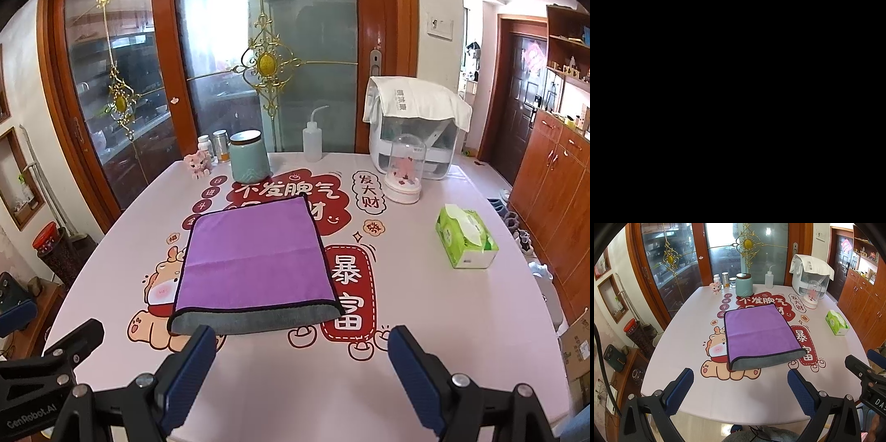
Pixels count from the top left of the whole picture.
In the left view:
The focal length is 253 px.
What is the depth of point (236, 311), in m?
0.39
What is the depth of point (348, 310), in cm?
40.6
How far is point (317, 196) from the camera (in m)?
0.64
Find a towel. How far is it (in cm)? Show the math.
Position in the image: (256, 259)
Edge pixels: (176, 285), (326, 255)
Apparent size = √((326 − 176)² + (285 − 255)²) = 153 px
Physical size ≈ 29.8 cm
Depth = focal length × physical size ÷ apparent size = 253 × 29.8 ÷ 153 = 49.3 cm
